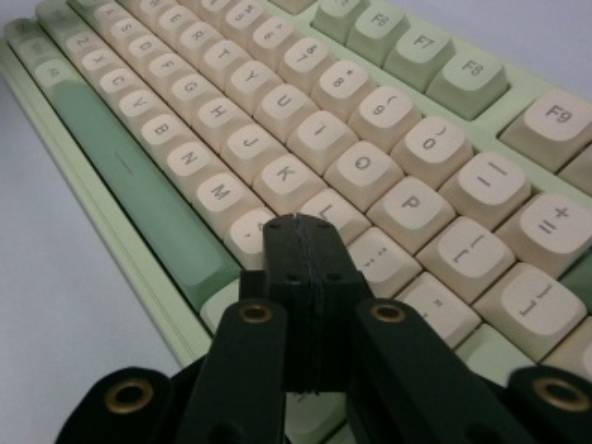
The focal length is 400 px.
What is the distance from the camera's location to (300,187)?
4.82 inches

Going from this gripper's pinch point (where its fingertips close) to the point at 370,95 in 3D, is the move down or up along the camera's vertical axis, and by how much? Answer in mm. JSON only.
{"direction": "up", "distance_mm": 47}

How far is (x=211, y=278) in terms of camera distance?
11.2cm

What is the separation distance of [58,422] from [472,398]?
12.8 cm

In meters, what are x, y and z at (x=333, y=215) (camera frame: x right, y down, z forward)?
(0.011, -0.002, 0.117)

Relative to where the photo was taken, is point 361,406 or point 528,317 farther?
point 528,317

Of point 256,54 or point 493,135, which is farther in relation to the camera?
point 256,54

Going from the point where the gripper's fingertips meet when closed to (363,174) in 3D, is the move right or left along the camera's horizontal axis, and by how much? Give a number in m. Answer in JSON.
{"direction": "right", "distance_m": 0.021}

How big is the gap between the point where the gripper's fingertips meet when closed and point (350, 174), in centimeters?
2.9

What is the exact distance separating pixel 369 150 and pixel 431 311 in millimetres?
51

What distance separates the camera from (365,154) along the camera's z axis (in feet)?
0.411

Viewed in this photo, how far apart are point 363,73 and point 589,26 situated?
0.402 ft

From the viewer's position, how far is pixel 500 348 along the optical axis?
0.315ft

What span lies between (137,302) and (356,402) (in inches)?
3.78

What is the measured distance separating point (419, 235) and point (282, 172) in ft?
0.146

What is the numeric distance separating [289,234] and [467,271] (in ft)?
0.158

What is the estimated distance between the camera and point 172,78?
155 mm

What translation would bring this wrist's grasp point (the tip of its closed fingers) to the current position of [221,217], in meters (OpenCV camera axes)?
(-0.022, -0.008, 0.008)

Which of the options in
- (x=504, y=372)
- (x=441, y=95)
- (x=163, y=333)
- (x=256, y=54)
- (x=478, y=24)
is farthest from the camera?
(x=478, y=24)

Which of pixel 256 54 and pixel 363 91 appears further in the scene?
pixel 256 54

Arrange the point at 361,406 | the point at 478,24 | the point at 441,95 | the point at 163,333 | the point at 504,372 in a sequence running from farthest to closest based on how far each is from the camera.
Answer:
the point at 478,24
the point at 441,95
the point at 163,333
the point at 504,372
the point at 361,406

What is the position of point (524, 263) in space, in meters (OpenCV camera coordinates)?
(0.057, 0.010, 0.106)

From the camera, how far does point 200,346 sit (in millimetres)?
107

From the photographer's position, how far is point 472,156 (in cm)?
12.3

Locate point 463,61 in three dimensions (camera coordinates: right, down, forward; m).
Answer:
(0.052, -0.050, 0.131)

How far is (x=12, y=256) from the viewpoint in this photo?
15.5 cm

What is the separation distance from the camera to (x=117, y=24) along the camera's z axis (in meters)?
0.176
